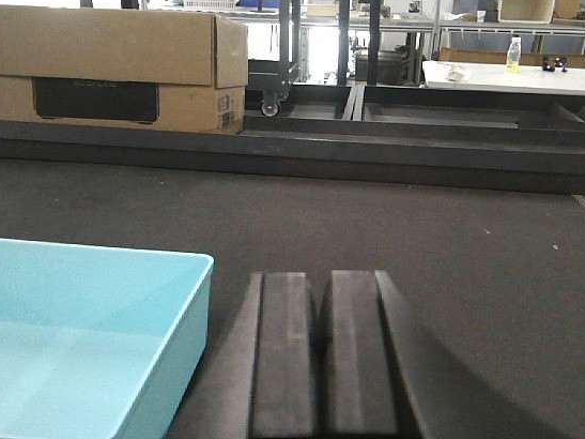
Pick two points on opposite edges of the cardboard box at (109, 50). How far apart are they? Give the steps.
Real span: about 21.7 cm
Edges: (107, 126), (111, 9)
Apparent span = sqrt((111 - 107)^2 + (126 - 9)^2) = 117 px
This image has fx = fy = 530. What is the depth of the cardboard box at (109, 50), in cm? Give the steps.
Depth = focal length * real span / apparent span = 530 * 21.7 / 117 = 98.3 cm
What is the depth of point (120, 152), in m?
1.012
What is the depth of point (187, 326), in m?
0.473
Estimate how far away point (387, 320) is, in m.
0.093
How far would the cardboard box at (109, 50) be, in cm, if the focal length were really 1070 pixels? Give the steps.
Depth = focal length * real span / apparent span = 1070 * 21.7 / 117 = 198.5 cm
